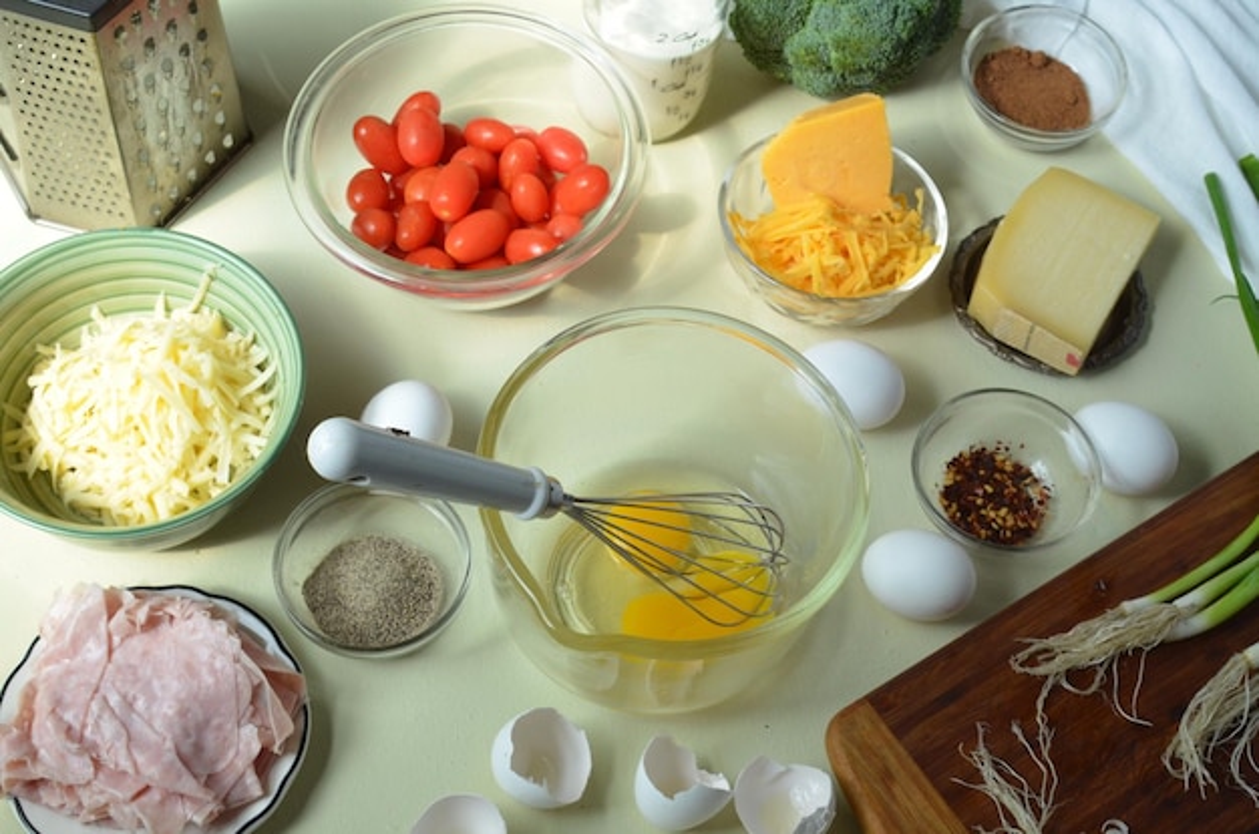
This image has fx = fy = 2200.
The distance from the camera to the block of white cheese seen at (1058,268) comes out to 116.5cm.
Measured from the camera, the clear glass bowl seen at (668,445) is 112.0cm away.
The photo places the glass bowl of shredded cheddar seen at (831,244) at a depth of 116.6cm.
The depth of the dark ceramic plate is 119.4cm.
From the lens, the spot at (827,519) is about 106.7cm away.
In camera coordinates, the spot at (1022,708) has a depth of 104.4cm.
The depth of the shredded cheddar cheese seen at (837,246) is 116.9cm.
